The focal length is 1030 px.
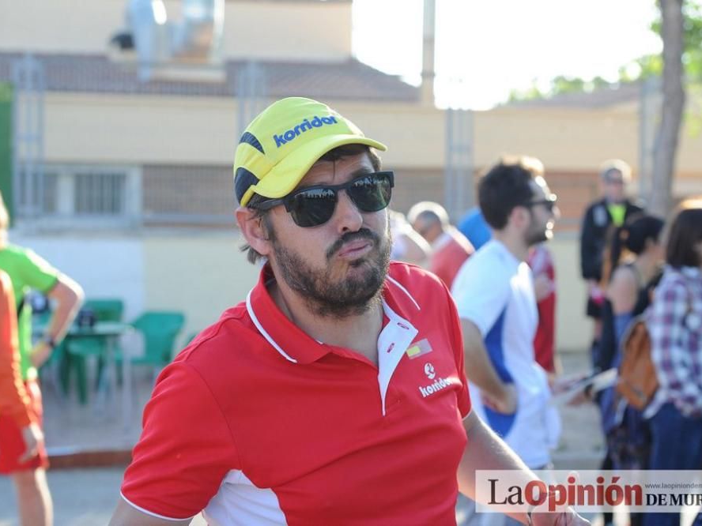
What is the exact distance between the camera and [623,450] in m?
5.90

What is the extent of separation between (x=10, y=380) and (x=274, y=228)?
10.1 feet

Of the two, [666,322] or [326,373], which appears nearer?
[326,373]

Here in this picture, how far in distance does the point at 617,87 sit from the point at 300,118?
45.6 feet

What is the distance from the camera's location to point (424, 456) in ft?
8.16

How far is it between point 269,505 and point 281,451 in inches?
5.3

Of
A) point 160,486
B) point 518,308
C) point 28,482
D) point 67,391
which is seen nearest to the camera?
point 160,486

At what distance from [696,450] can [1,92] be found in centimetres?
1027

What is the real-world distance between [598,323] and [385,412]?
7.86 metres

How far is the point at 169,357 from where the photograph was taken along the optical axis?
11664 mm

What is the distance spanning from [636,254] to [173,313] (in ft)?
22.2

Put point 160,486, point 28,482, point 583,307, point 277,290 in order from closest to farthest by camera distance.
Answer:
point 160,486, point 277,290, point 28,482, point 583,307

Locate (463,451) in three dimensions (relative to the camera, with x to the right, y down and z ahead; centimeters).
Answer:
(29, 49, 266)

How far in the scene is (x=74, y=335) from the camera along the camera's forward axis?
1038cm

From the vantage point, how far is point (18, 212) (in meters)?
12.8

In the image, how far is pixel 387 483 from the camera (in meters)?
2.41

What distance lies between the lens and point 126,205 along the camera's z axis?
13.8 meters

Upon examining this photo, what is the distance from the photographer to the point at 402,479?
2435mm

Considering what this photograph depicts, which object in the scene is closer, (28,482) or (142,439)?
(142,439)

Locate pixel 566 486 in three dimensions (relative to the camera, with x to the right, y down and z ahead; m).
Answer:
(0.72, 0.75, 3.42)

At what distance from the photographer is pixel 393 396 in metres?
2.50

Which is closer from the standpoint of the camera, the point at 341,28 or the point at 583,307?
the point at 583,307

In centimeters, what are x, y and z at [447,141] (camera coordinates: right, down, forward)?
(130, -162, 1374)
